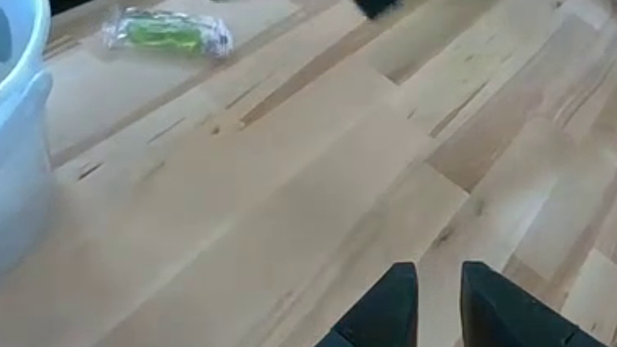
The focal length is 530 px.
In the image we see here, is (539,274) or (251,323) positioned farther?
(539,274)

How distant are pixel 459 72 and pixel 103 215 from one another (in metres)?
0.28

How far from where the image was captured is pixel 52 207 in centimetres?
28.7

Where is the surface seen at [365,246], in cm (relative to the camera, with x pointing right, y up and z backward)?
(3.4, -4.3, -30.4)

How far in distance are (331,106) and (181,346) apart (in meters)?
0.18

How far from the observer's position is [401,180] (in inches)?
13.27

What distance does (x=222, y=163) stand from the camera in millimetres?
321

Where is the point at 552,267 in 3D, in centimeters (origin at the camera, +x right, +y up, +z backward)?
(15.6, -6.1, -31.7)

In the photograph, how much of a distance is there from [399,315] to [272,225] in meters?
0.23

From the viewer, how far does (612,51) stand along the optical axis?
0.48m

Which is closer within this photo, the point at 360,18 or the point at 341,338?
the point at 341,338

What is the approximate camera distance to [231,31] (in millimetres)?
389

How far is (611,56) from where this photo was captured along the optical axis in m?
0.47

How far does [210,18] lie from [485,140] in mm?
214

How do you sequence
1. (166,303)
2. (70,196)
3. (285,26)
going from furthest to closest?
(285,26)
(70,196)
(166,303)

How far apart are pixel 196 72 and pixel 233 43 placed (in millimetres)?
40

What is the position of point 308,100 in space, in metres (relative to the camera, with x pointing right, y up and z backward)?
(0.001, 0.049, -0.363)

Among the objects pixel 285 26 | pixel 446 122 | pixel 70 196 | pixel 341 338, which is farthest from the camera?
pixel 285 26

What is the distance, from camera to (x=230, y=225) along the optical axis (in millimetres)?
298

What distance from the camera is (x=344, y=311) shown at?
278 mm

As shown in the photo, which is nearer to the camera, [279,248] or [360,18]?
[279,248]

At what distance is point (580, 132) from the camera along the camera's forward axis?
1.307 feet

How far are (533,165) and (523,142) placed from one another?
0.02 meters
